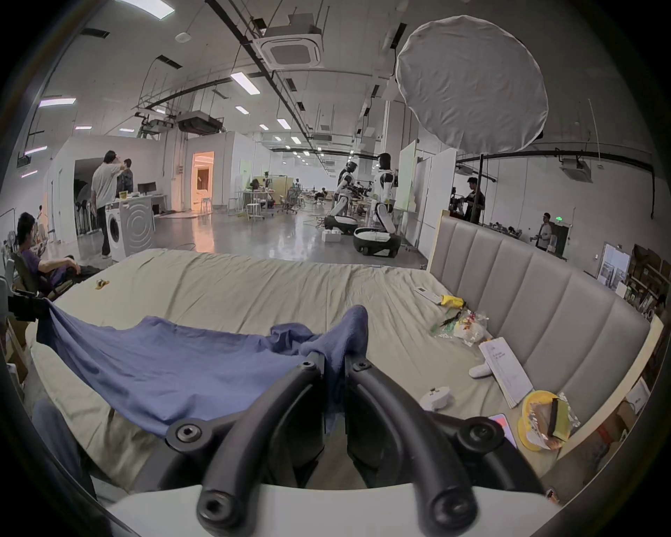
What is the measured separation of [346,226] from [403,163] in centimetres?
190.2

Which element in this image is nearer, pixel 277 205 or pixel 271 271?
pixel 271 271

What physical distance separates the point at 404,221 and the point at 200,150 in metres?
7.322

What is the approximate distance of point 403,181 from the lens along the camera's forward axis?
3.617m

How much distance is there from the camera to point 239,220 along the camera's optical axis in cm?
490.0

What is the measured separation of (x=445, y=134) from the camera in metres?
0.876

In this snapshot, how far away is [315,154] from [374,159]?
2.108 meters

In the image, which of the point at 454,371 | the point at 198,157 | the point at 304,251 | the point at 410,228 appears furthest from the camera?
the point at 198,157

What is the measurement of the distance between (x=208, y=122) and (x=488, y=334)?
8.182 m

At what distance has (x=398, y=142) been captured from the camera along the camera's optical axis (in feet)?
16.403

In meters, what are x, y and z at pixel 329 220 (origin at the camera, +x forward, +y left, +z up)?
(3.975, 0.127, 1.001)

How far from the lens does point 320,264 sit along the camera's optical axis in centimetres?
106.6

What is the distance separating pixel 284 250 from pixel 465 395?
2.932 metres

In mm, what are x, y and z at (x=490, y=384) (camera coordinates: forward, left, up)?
(366, -418, -312)

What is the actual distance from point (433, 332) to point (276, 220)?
516.6 centimetres

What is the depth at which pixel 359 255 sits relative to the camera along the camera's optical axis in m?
2.892

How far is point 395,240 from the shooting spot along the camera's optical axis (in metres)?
2.816

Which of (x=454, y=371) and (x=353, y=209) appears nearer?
(x=454, y=371)

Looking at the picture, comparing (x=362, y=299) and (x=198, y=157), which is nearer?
(x=362, y=299)

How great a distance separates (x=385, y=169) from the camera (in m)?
2.634

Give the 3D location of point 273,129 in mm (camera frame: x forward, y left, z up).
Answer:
(6219, 2407, 5417)

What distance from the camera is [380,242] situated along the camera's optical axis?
9.147 feet

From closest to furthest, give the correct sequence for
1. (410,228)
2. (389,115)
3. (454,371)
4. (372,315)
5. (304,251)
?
(454,371) → (372,315) → (304,251) → (410,228) → (389,115)
